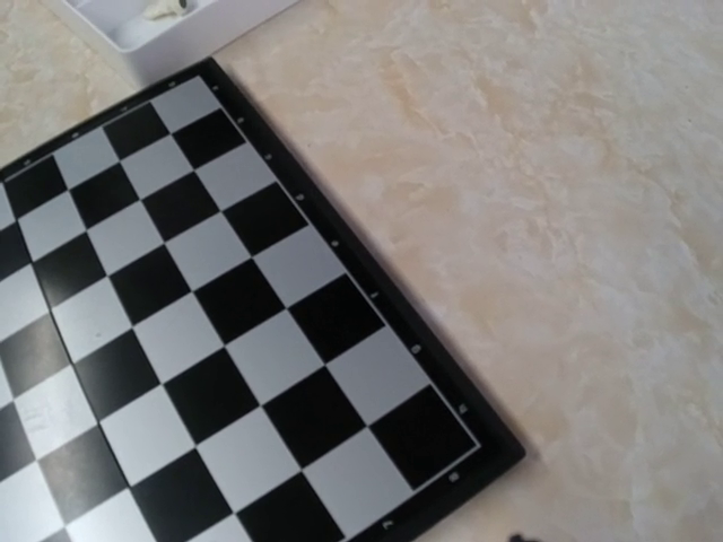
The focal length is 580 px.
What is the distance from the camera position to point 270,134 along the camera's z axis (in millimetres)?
300

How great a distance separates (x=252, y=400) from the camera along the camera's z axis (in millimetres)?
234

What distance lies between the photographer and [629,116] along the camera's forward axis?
32.5 centimetres

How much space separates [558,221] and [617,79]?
126mm

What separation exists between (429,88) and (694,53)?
198 millimetres

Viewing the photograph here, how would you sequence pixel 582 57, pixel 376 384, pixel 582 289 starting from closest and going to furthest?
pixel 376 384
pixel 582 289
pixel 582 57

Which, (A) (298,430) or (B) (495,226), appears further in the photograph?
(B) (495,226)

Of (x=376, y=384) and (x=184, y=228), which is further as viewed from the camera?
(x=184, y=228)

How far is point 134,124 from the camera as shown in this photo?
30.8cm

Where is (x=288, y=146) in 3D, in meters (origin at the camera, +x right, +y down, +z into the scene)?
(-0.038, -0.070, 0.317)

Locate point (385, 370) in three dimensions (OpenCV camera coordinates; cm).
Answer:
(1.2, 4.2, 23.9)

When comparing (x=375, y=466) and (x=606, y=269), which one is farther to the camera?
(x=606, y=269)

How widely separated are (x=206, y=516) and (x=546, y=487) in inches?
5.54

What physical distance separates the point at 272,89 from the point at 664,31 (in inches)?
11.01

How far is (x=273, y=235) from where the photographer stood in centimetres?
27.0

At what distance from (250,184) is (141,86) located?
0.117m

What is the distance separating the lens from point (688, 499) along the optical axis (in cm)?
22.3

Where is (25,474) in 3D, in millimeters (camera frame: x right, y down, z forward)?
(-141, 87, 218)

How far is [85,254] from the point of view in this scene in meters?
0.268

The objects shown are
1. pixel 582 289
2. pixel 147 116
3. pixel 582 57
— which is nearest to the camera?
pixel 582 289

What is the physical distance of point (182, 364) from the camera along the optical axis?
0.241m

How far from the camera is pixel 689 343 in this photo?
25.7 cm

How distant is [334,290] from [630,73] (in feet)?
0.817
